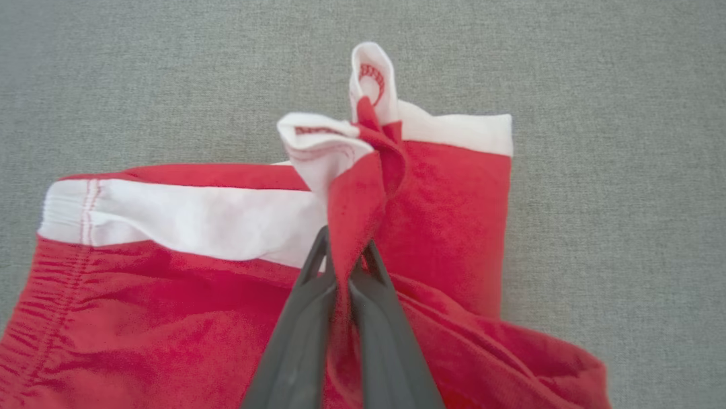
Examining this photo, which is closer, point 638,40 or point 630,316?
point 630,316

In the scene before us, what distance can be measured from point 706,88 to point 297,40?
0.23 meters

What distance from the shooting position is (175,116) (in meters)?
0.17

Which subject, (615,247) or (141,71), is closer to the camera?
(615,247)

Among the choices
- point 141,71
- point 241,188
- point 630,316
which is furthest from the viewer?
point 141,71

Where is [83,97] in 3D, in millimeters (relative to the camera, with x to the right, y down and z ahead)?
(-163, -62, 181)

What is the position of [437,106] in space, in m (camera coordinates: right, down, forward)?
(0.039, -0.052, 0.174)

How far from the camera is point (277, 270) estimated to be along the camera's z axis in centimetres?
13.6

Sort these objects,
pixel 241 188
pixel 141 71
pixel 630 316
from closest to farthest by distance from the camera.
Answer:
1. pixel 241 188
2. pixel 630 316
3. pixel 141 71

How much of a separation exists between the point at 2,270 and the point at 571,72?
328 mm

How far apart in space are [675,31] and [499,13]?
10.6 cm

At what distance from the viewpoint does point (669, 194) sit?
166 millimetres

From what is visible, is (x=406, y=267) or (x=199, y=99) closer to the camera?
(x=406, y=267)

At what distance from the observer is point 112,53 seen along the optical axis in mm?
187

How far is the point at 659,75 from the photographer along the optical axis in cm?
18.0

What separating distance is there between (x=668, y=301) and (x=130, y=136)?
0.29 m

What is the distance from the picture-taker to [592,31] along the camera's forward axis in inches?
7.27

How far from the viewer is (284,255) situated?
134mm

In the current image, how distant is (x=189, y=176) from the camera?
13.2 centimetres

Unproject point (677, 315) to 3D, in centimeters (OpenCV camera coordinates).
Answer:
(15.1, 5.4, 15.6)

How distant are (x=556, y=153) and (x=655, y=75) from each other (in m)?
0.08

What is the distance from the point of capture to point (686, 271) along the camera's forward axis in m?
0.16

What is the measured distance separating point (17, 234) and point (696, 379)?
0.35 metres
